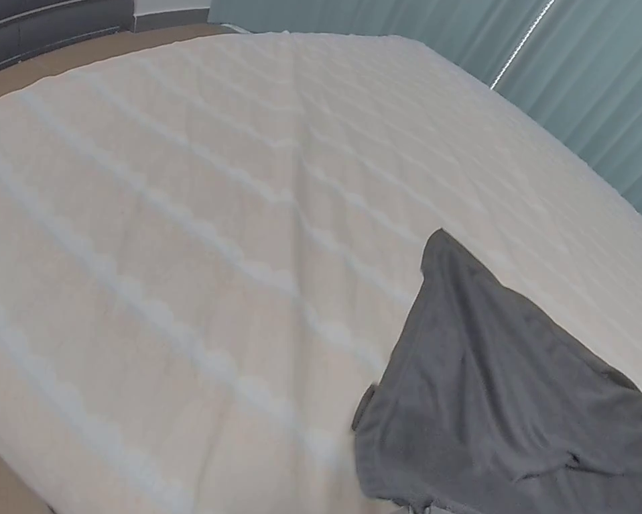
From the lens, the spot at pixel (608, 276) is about 48.6 centimeters away.
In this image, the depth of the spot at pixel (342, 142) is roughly 45.1 centimeters.
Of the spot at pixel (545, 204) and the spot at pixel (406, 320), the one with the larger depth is the spot at pixel (545, 204).
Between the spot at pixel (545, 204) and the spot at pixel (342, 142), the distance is 39.7 centimeters.
